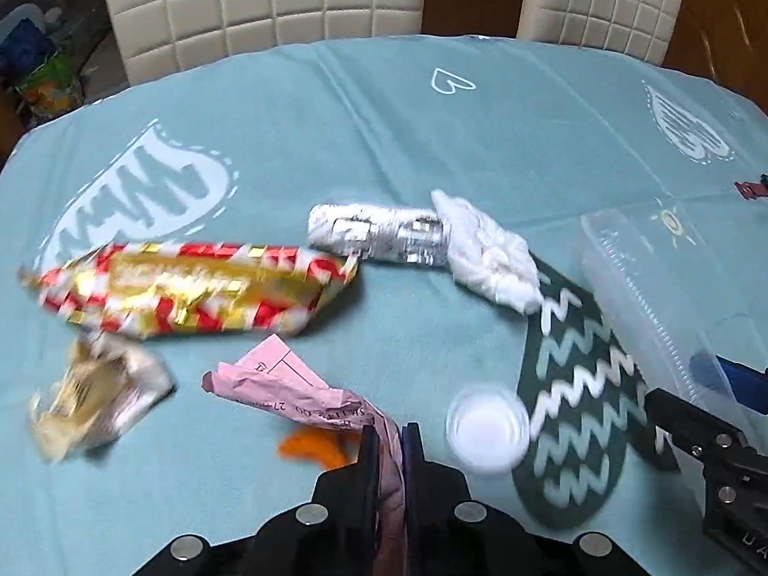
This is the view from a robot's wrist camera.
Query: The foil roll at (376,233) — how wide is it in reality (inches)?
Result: Roughly 1.2 in.
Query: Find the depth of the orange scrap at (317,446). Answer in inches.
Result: Roughly 6.4 in.
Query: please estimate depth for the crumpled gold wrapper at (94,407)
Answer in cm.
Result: 15.5 cm, roughly.
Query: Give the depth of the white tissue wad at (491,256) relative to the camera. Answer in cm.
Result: 19.8 cm or so.
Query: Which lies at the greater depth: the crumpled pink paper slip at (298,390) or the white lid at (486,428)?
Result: The white lid is further away.
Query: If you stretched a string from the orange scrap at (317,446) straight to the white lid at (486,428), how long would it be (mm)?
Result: 79 mm
